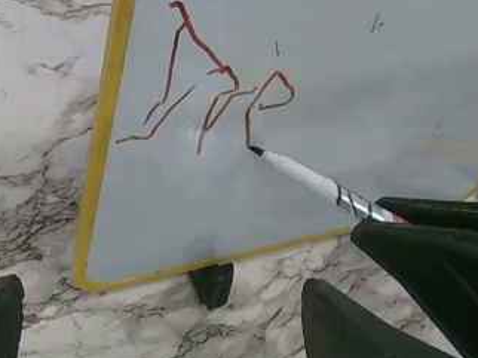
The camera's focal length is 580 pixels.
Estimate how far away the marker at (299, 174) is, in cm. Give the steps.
Physical span ~ 6.8 cm
Endpoints: (249, 147), (387, 222)
Span in the image = sqrt((387 - 249)**2 + (222 - 147)**2) = 157 px
Distance from the camera = focal length * physical span / span in the image = 580 * 6.8 / 157 = 25.1 cm
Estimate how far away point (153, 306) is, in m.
0.34
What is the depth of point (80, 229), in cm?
25.6
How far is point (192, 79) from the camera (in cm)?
21.3
